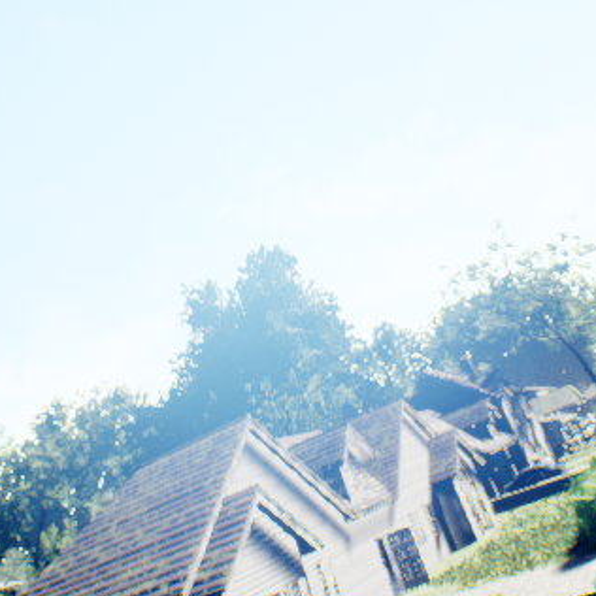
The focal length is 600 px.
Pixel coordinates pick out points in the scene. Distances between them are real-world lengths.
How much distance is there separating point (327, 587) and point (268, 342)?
51708mm

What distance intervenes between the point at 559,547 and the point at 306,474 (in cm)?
951

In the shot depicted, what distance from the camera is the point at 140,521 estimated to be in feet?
72.7

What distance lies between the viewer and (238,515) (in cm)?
1931

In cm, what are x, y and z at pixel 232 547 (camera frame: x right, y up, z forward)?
(-188, -680, 1825)

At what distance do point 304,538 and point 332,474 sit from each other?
7.74m

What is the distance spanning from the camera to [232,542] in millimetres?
18464

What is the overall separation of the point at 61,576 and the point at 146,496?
367 centimetres

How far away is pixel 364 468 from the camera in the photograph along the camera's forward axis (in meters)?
33.3

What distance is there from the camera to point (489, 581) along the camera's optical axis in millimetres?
23800

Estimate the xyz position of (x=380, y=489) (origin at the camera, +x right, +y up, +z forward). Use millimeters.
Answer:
(3777, -8805, 30801)

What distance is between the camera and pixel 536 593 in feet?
65.4

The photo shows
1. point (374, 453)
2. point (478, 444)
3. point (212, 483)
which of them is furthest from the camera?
point (478, 444)

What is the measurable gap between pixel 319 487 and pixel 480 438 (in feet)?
87.9

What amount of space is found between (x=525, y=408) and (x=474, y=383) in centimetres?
882

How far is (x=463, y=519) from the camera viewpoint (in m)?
34.6

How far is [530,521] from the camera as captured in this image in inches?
1320

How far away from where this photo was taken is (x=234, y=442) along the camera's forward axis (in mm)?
22349

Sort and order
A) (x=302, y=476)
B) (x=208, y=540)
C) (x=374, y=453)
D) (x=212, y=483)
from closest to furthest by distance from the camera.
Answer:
(x=208, y=540) → (x=212, y=483) → (x=302, y=476) → (x=374, y=453)

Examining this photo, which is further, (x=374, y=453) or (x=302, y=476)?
(x=374, y=453)

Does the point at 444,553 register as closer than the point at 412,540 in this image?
No

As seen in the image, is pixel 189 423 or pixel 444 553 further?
pixel 189 423

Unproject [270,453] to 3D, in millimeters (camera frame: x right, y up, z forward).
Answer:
(-1126, -5752, 24386)
